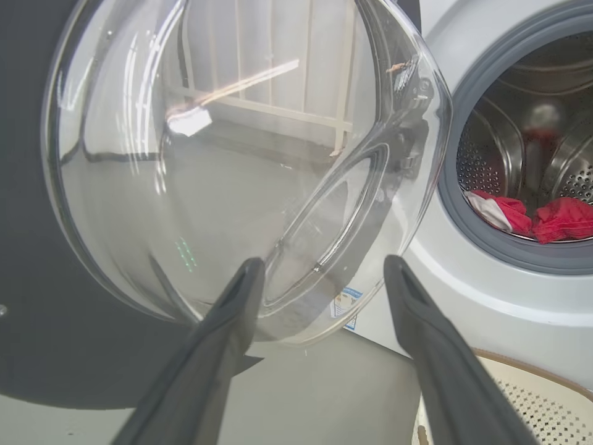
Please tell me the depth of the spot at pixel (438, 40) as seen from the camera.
32.8 cm
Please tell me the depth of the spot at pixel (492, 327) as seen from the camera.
45.2 cm
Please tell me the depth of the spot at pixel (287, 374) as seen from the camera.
55.2 cm
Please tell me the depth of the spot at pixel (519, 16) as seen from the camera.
28.9 cm
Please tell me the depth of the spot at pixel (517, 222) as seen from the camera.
43.5 cm
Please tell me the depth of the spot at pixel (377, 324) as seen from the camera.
56.9 cm
